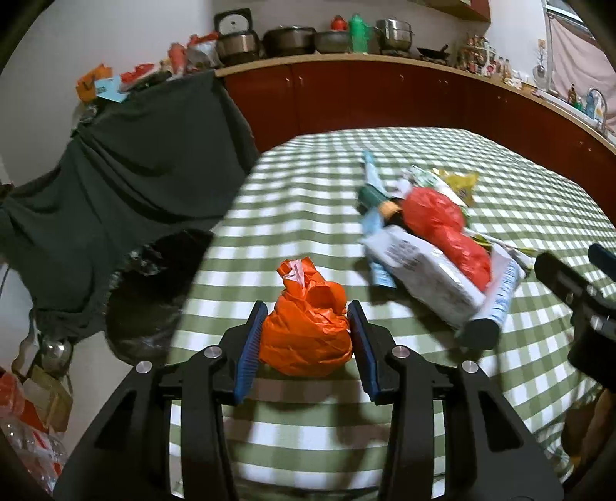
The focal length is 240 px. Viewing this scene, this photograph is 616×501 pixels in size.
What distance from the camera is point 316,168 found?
1.001ft

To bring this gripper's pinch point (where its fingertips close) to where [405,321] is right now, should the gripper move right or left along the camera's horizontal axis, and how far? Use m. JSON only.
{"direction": "right", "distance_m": 0.067}

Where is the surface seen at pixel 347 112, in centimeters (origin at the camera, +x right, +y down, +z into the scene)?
(22.6, -80.1, 121.9)

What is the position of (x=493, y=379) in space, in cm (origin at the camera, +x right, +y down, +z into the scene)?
(12.2, 8.5, 10.3)

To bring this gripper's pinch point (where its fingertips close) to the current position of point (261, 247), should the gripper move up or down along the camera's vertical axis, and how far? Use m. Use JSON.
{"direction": "up", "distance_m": 0.036}

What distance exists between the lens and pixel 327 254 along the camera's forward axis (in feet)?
0.642

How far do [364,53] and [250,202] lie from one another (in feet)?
5.180

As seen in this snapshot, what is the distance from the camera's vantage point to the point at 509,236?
7.55 inches

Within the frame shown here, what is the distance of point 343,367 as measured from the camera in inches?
5.07

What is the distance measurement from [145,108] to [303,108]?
870mm

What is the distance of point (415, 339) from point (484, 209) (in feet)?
0.653

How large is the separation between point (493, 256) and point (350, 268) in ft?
0.408

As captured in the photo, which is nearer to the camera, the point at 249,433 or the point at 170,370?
the point at 170,370

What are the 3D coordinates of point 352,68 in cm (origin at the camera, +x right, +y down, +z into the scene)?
(24.6, -101.7, 104.4)

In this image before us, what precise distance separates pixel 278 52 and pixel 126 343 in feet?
5.181

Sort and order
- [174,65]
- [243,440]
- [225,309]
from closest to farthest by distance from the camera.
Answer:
[243,440] → [225,309] → [174,65]

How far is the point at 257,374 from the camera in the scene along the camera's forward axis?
5.19 inches

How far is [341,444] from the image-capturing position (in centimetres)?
9.5

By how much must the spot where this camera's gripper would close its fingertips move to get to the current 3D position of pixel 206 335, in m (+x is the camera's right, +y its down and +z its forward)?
(-0.073, 0.027, 0.021)

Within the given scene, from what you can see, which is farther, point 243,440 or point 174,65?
point 174,65

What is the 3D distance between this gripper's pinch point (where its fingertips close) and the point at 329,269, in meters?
0.058

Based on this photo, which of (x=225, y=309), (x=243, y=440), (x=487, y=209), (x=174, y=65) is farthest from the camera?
(x=174, y=65)

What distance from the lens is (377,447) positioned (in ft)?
0.298

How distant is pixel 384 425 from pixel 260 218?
209 millimetres

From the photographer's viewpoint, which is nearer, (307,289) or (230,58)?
(307,289)

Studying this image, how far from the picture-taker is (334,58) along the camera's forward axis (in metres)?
0.982

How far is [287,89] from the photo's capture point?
1.054m
